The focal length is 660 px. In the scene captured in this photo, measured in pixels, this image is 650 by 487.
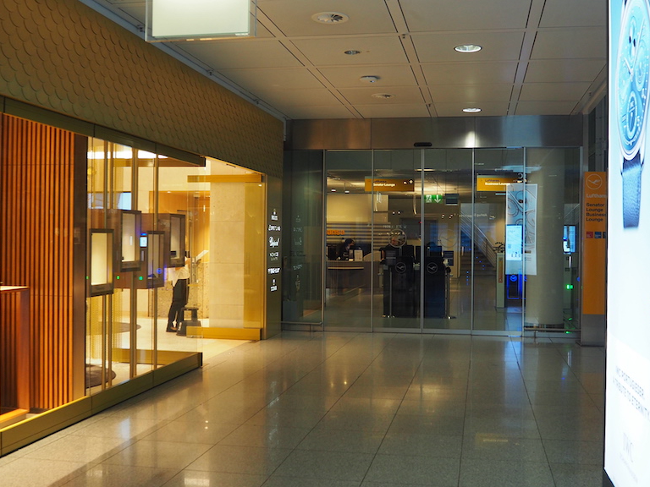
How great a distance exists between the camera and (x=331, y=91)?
9.79 metres

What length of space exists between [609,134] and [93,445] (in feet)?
15.0

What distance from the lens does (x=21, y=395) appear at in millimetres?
5892

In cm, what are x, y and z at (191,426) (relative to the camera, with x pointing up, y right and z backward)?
(-163, -118, -591)

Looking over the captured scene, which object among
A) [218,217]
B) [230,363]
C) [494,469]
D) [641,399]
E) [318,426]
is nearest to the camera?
[641,399]

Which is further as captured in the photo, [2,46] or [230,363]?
[230,363]

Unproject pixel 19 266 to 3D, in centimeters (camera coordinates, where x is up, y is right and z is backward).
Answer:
(-21, -270, -596)

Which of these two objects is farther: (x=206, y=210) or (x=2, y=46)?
(x=206, y=210)

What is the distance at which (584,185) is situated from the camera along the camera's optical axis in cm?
1011

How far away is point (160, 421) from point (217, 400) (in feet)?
2.94

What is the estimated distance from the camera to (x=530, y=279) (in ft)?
38.2

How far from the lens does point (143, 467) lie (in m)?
4.83

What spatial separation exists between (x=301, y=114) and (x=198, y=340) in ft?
15.9

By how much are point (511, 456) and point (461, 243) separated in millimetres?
7278

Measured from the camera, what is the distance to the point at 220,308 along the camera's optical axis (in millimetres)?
11323

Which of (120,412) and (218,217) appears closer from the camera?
(120,412)

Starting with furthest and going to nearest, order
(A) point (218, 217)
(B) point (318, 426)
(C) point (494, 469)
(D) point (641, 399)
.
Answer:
(A) point (218, 217), (B) point (318, 426), (C) point (494, 469), (D) point (641, 399)

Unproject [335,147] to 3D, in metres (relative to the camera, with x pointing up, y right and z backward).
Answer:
(1.78, 0.20, -12.19)

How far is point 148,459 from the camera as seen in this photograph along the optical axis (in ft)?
16.4

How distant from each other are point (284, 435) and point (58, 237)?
2625 mm

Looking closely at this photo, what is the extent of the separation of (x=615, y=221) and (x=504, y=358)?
24.5 feet

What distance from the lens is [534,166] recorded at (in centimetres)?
1157

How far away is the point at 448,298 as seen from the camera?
1211cm
